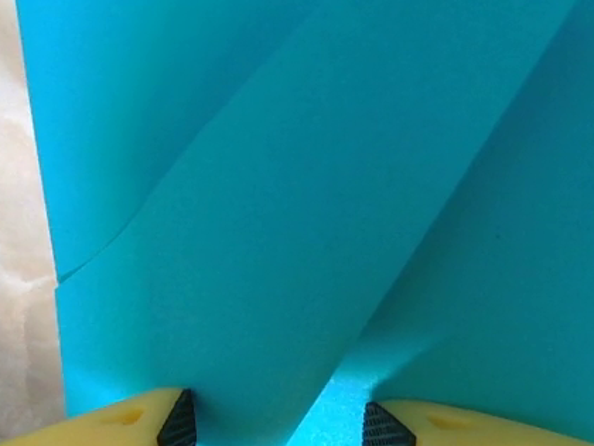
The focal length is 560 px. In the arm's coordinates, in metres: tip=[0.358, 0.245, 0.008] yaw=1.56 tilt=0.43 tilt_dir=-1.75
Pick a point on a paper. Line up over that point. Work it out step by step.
Paper: pixel (303, 198)
Spot straight below the gripper: (291, 414)
Offset right in the picture ~ 0.002 m
Offset up in the picture ~ 0.039 m
Picture right, in the arm's axes = (cos(yaw), sin(yaw)) = (cos(1.56), sin(1.56)) = (0.011, 1.000)
Picture up, in the arm's axes = (-sin(yaw), cos(yaw)) = (-1.000, 0.011)
Move = offset right * picture right + offset up * picture up = 0.002 * (0.011, 1.000) + 0.039 * (-1.000, 0.011) = (-0.039, 0.002) m
Goal = tip + move = (0.358, 0.245) + (-0.039, 0.002) = (0.319, 0.247) m
Distance to move = sqrt((-0.039)**2 + 0.002**2) = 0.039 m
Lined up before moving (within 0.02 m)? 0.039 >= 0.02, so no
